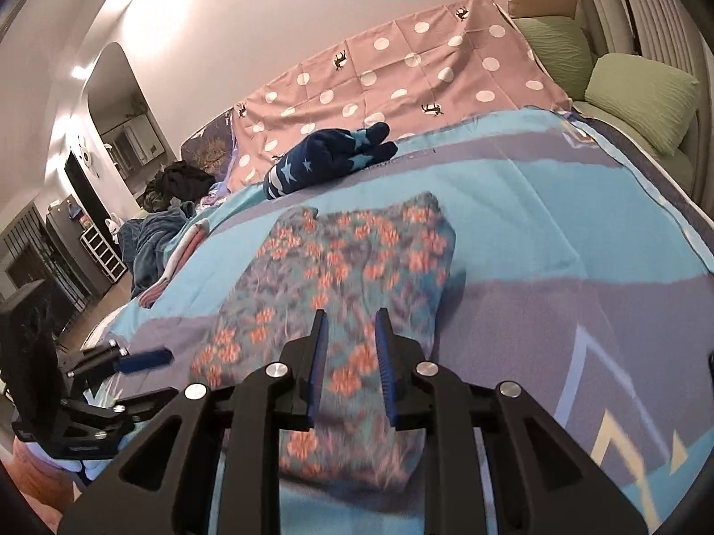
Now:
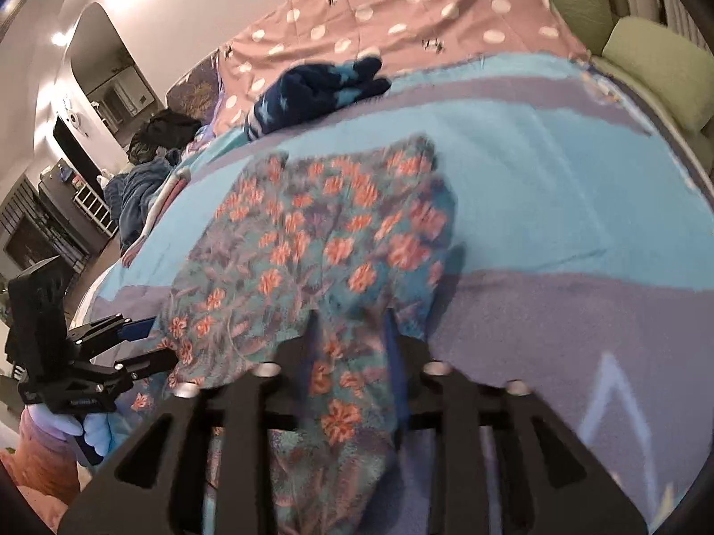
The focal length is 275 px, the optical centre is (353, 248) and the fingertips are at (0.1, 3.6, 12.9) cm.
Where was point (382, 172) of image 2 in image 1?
[400, 221]
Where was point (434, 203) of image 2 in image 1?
[437, 231]
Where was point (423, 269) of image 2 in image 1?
[433, 273]
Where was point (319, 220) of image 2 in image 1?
[355, 255]
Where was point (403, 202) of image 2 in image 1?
[417, 234]
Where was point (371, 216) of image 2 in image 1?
[395, 249]
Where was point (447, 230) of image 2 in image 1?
[449, 249]
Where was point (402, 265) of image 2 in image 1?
[418, 269]
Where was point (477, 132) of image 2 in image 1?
[472, 187]
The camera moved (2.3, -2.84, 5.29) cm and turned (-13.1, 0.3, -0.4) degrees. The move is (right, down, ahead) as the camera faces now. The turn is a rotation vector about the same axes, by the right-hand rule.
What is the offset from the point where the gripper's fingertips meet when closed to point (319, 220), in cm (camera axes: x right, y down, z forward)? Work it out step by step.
Match in image 1: (355, 255)
Lens distortion: small
Corrected for the turn = (355, 255) rotated by (13.1, -0.3, 0.4) degrees = (354, 191)
Parallax in x = 354 - 319 = 35 px
Pixels from centre = 354 - 353 = 1 px
Depth = (focal length * move right - pixels from centre * move ahead) / parallax = (275 * 2.3 - 1 * 5.29) / 35 = (632.5 - 5.29) / 35 = 627.21 / 35 = 17.9 cm
Right of the camera = (x - centre x) * depth / focal length = (319 - 353) * 17.9 / 275 = -2.2 cm
Down from the camera = (y - centre y) * depth / focal length = (220 - 248) * 17.9 / 275 = -1.8 cm
Offset = (right, down, depth) - fingertips = (-2.2, -1.8, 17.9) - (0.1, 3.6, 12.9) = (-2.3, -5.4, 5.0) cm
If I closed now, would that point be between the fingertips? no
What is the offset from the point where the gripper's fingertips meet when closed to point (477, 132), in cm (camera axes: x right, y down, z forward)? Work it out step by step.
Match in image 1: (472, 187)
Lens distortion: too large to triangulate
Depth ≈ 21.4 cm
Right of the camera ≈ 11.3 cm
Down from the camera ≈ -10.5 cm
Offset = (right, down, depth) - fingertips = (11.3, -10.5, 21.4) - (0.1, 3.6, 12.9) = (11.2, -14.1, 8.5) cm
If I closed now, would that point be between the fingertips? no
